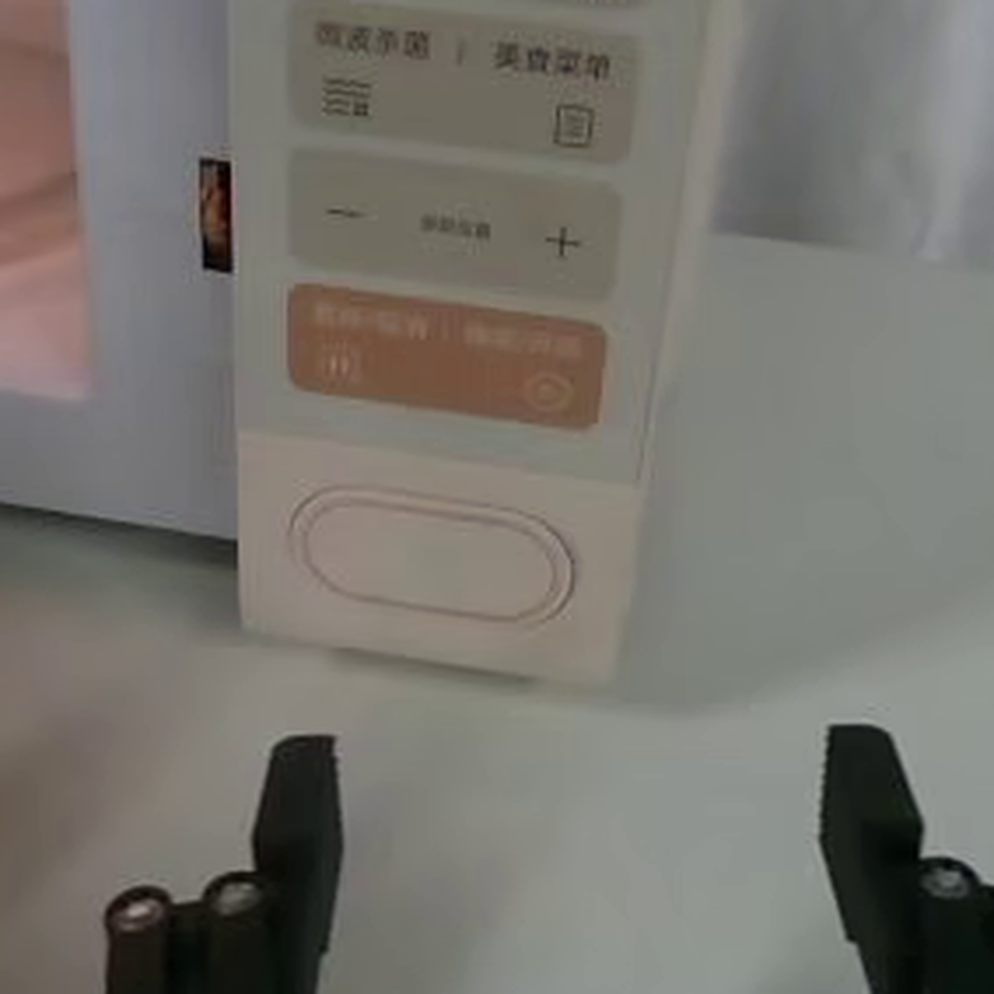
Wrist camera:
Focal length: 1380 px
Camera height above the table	22.2 centimetres.
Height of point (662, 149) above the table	13.4 centimetres.
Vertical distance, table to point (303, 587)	2.8 centimetres.
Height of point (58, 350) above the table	4.6 centimetres.
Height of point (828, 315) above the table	0.0 centimetres.
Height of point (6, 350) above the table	4.5 centimetres.
